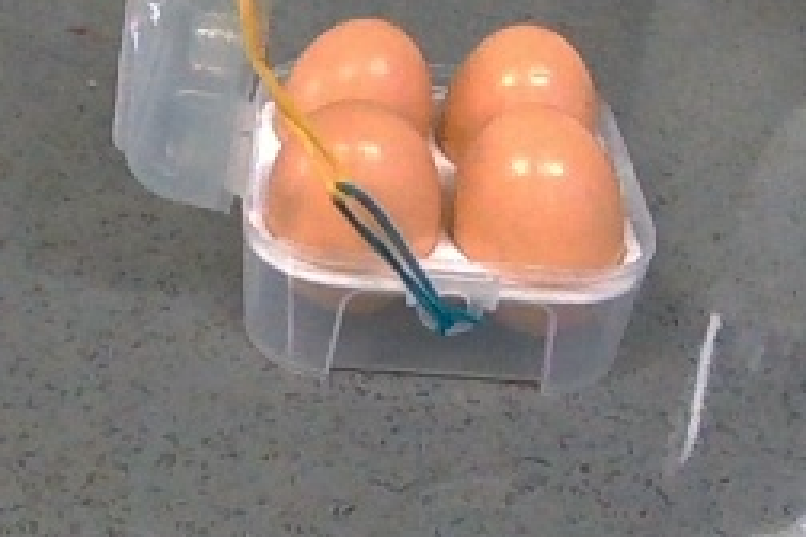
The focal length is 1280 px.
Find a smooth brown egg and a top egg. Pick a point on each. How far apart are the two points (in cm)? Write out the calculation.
Smooth brown egg: pixel (522, 62), depth: about 33.2 cm
Top egg: pixel (366, 59), depth: about 33.2 cm
Offset in the image plane: about 4.1 cm
Depth offset = 33.2 - 33.2 = 0.0 cm
Distance = sqrt(offset in the image plane^2 + depth offset^2) = sqrt(4.1^2 + 0.0^2) = 4.1 cm
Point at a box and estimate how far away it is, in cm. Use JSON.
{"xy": [196, 132], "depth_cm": 30.0}
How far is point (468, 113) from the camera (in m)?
0.33
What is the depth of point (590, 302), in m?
0.30
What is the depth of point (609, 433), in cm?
30.1
